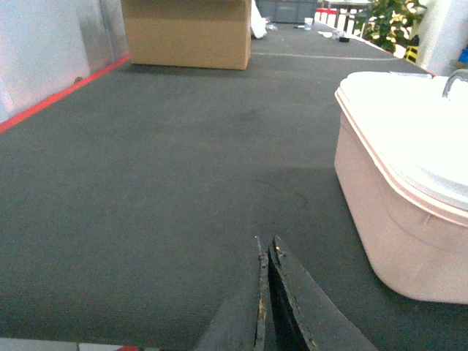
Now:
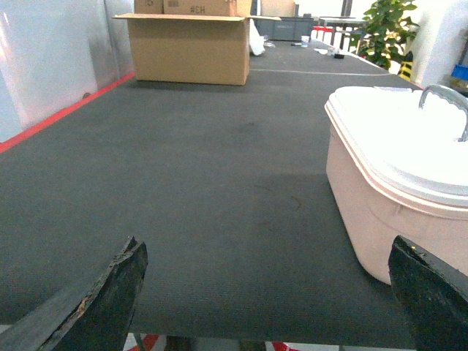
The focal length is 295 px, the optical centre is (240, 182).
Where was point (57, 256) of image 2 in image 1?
[38, 261]
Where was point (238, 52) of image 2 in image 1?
[239, 34]
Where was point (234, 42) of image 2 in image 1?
[235, 23]
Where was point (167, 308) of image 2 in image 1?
[158, 322]
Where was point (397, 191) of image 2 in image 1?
[427, 197]
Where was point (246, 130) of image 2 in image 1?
[247, 118]
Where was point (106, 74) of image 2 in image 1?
[99, 57]
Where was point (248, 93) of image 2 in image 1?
[250, 78]
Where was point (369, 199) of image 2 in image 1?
[389, 203]
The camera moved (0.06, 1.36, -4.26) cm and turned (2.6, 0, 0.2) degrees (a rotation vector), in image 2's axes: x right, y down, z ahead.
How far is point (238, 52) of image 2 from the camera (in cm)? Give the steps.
Match in image 1: (239, 34)
Lens distortion: small
Without the rotation = (239, 34) rotated by (-2.6, 0, -0.2) degrees = (239, 50)
Parallax in y = 50 - 52 = -2 px, too small to triangulate
Depth: about 113.4 cm
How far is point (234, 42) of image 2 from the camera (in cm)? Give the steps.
Match in image 1: (235, 23)
Lens distortion: small
Without the rotation = (235, 23) rotated by (-2.6, 0, -0.2) degrees = (235, 40)
Parallax in y = 40 - 42 = -2 px, too small to triangulate
Depth: about 111.5 cm
